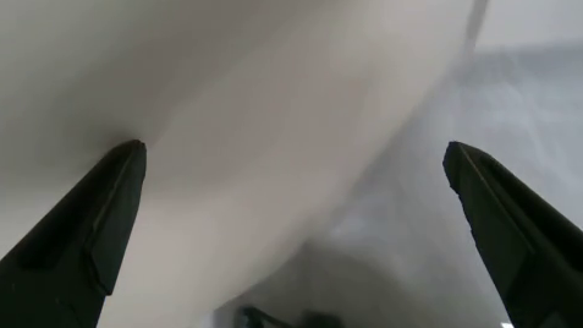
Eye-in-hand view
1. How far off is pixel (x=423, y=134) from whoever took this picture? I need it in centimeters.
62.3 cm.
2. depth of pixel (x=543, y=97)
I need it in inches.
22.2 in.
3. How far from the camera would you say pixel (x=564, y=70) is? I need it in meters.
0.558 m.
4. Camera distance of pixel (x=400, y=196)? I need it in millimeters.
635 mm.
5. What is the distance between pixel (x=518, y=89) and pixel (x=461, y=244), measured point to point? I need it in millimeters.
234 mm.
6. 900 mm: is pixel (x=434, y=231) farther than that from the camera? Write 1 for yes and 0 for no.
0
